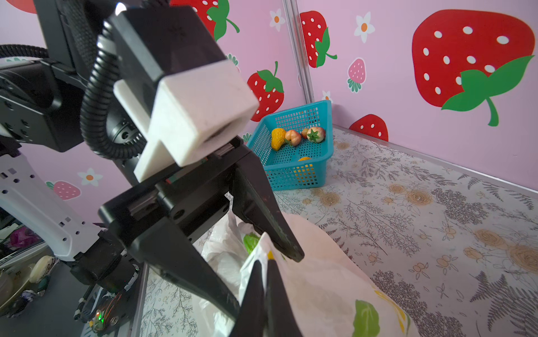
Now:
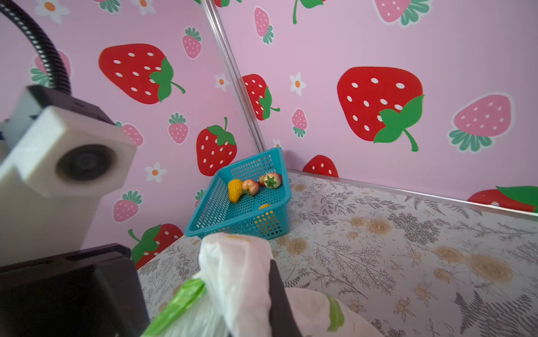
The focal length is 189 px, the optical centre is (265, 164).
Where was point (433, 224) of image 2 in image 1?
[483, 207]
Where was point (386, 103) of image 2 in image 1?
[474, 61]
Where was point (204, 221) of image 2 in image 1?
hidden
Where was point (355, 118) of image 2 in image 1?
[426, 77]
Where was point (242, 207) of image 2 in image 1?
[282, 155]
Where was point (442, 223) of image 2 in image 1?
[494, 208]
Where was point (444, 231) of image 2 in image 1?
[493, 216]
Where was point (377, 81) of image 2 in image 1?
[470, 31]
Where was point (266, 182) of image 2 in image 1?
[309, 135]
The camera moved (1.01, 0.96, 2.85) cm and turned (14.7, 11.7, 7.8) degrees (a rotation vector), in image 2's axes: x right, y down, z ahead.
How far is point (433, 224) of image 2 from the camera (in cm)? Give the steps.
Same point in image 1: (483, 207)
Lens distortion: small
With the camera's turn undone = (483, 207) rotated by (-14.7, -11.7, -7.8) degrees = (426, 223)
Shift in x = 426 − 433 = -7 px, too small to triangulate
Depth ≈ 34.6 cm
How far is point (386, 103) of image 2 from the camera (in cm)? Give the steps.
Same point in image 1: (474, 61)
Lens distortion: small, but non-square pixels can throw off triangulation
Depth ≈ 41.3 cm
